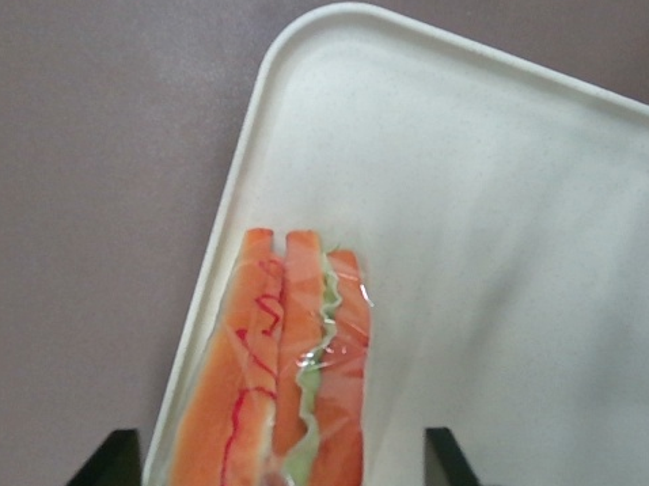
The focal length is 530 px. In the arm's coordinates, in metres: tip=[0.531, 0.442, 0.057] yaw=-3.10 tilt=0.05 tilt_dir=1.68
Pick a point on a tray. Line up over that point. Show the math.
Tray: pixel (547, 226)
Where the gripper would land: (286, 436)
Offset right in the image ~ 0.101 m
Offset up in the image ~ 0.054 m
Image right, in the arm's axes = (cos(yaw), sin(yaw)) = (cos(-3.10), sin(-3.10)) = (-0.999, -0.042)
Image up, in the arm's axes = (-sin(yaw), cos(yaw)) = (0.042, -0.999)
Move = offset right * image right + offset up * image up = 0.101 * (-0.999, -0.042) + 0.054 * (0.042, -0.999) = (-0.099, -0.058) m
Target = tip + move = (0.531, 0.442) + (-0.099, -0.058) = (0.432, 0.384) m
Distance to move = sqrt((-0.099)**2 + (-0.058)**2) = 0.115 m
Lined up to begin with (within 0.02 m)? 0.115 >= 0.02, so no
